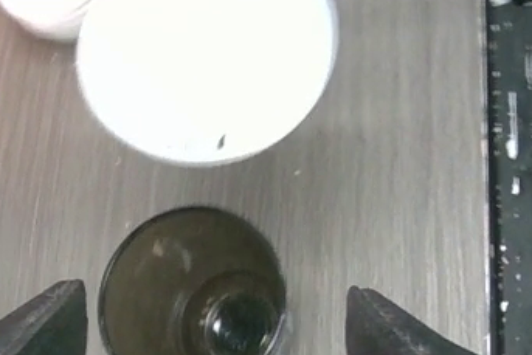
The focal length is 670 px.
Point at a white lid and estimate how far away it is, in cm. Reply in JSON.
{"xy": [203, 56], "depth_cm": 25.9}
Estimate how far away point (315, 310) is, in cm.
37.7
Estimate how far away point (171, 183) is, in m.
0.43
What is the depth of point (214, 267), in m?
0.37
